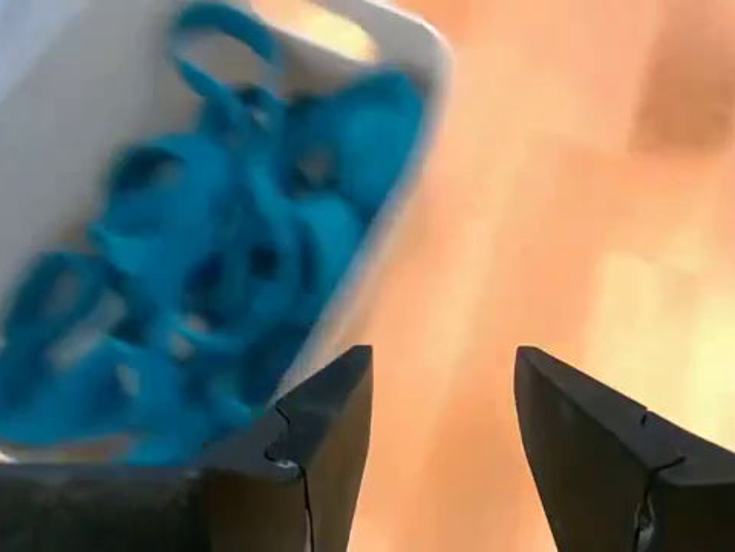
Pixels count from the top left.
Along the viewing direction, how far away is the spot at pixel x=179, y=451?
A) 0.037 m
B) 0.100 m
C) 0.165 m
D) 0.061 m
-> C)
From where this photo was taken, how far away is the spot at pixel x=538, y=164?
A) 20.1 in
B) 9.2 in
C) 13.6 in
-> B)
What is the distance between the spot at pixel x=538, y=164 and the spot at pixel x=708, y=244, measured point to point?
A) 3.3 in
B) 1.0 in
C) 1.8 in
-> A)
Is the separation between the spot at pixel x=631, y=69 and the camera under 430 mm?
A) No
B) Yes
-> B)
